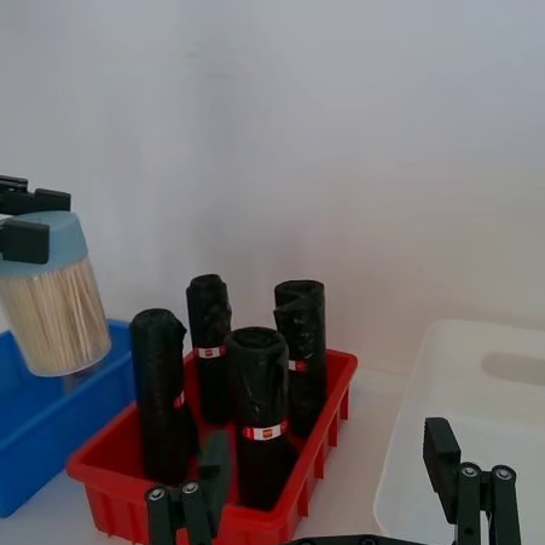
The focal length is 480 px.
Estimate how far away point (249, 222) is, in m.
0.605
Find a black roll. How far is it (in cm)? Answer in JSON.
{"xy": [168, 428], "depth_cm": 39.6}
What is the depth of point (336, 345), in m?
0.628
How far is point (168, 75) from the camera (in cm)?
57.1
